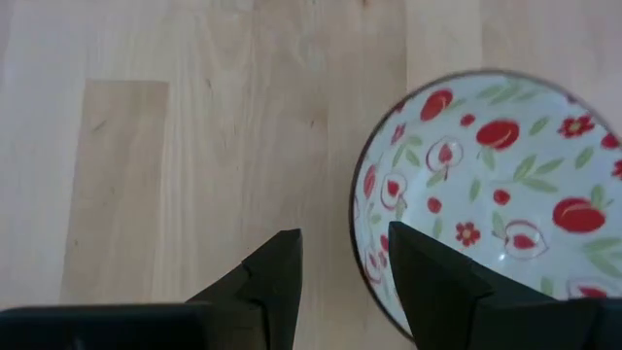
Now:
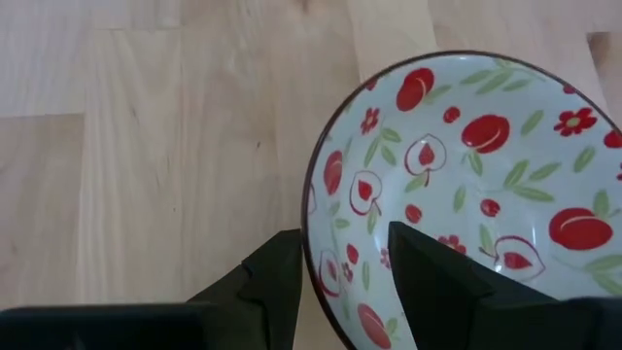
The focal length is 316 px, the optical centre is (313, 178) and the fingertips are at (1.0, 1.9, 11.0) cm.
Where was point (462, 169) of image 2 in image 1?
[477, 164]
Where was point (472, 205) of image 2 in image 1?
[486, 195]
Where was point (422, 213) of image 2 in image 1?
[441, 204]
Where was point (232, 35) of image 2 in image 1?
[297, 22]
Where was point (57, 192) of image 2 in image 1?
[144, 147]
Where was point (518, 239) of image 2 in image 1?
[526, 223]
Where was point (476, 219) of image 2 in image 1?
[489, 207]
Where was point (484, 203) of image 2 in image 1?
[496, 193]
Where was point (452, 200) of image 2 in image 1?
[468, 192]
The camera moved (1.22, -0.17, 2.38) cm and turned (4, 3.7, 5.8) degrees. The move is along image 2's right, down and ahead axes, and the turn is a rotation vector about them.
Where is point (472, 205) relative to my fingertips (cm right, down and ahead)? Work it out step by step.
In image 1: (486, 195)
Lens distortion: small
Without the rotation = (486, 195) rotated by (-4, -3.7, -5.8) degrees = (463, 200)
Shift in x = 463 - 472 = -9 px, too small to triangulate
Estimated depth ~ 13.5 cm
Right of the camera = (x - centre x) * depth / focal length = (472 - 313) * 13.5 / 316 = 6.8 cm
Down from the camera = (y - centre y) * depth / focal length = (205 - 178) * 13.5 / 316 = 1.2 cm
Offset = (right, down, depth) - fingertips = (6.8, 1.2, 13.5) - (1.0, 1.9, 11.0) = (5.8, -0.7, 2.5) cm
Would the fingertips close on that exact spot? no
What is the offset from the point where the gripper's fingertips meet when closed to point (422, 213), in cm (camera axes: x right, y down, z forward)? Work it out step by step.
In image 1: (441, 204)
Lens distortion: small
Without the rotation = (441, 204) rotated by (-4, -3.7, -5.8) degrees = (422, 214)
Shift in y = 214 - 213 = 1 px, too small to triangulate
Estimated depth ~ 13.3 cm
Right of the camera = (x - centre x) * depth / focal length = (422 - 313) * 13.3 / 316 = 4.6 cm
Down from the camera = (y - centre y) * depth / focal length = (213 - 178) * 13.3 / 316 = 1.5 cm
Offset = (right, down, depth) - fingertips = (4.6, 1.5, 13.3) - (1.0, 1.9, 11.0) = (3.6, -0.4, 2.3) cm
Would the fingertips close on that exact spot? no
